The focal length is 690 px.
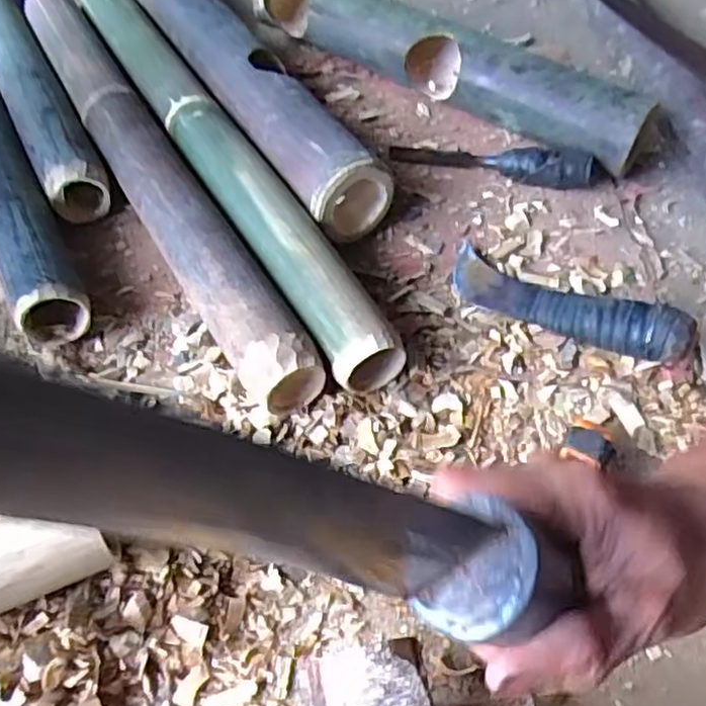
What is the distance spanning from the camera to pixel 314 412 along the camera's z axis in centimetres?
53.0

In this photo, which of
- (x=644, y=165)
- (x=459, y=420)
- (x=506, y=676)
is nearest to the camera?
(x=506, y=676)

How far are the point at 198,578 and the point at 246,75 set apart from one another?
479mm

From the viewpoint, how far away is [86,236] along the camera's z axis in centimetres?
66.2

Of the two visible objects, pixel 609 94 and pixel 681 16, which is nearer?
pixel 609 94

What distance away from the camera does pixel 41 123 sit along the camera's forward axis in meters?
0.683

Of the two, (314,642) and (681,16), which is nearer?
(314,642)

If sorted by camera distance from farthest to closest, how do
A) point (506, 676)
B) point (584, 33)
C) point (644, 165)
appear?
point (584, 33) → point (644, 165) → point (506, 676)

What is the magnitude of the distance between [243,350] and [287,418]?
0.204 ft

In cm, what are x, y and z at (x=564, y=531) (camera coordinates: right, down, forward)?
(6.7, 5.6, 21.6)

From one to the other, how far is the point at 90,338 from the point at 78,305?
1.45 inches

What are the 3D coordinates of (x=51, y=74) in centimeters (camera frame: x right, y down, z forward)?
(-31.9, -29.4, 74.1)

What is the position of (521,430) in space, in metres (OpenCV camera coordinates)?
(0.131, 0.060, 0.535)

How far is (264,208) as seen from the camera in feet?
1.932

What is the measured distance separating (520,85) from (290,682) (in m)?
0.563

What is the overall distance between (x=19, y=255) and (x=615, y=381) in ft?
1.601

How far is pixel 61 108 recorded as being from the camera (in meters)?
0.700

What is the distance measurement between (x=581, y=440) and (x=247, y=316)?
255 mm

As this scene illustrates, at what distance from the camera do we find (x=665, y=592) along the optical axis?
21.4 centimetres

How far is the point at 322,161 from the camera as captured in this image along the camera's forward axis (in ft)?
1.951

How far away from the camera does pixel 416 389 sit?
547 millimetres

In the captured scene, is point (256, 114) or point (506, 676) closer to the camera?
point (506, 676)

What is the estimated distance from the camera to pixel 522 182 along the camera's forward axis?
674mm
